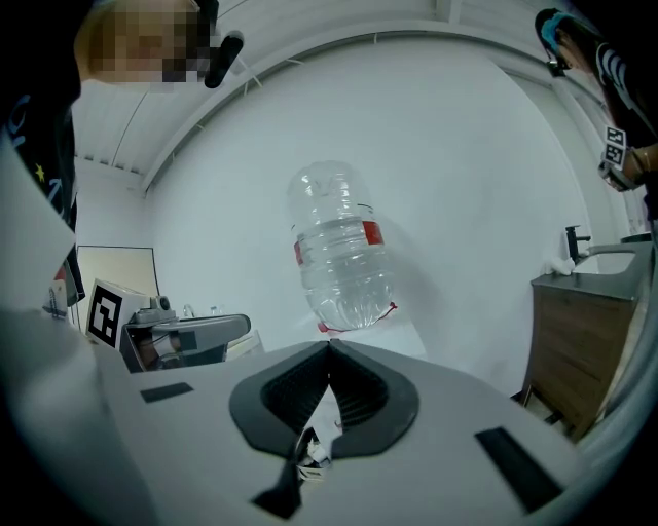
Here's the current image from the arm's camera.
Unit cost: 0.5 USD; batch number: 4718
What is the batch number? The batch number is 4718.
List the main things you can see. Clear plastic bottle, black gripper, wooden cabinet, black tap, people, black-and-white markers
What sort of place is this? An indoor room with white walls
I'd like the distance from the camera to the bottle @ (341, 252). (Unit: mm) approx. 334 millimetres
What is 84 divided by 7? 12
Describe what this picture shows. A wide-angle view past a dark gripper shows a large clear plastic bottle with a red label against a white wall, with people at the edges and a wooden cabinet to the right.
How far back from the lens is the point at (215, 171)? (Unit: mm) approx. 840 millimetres
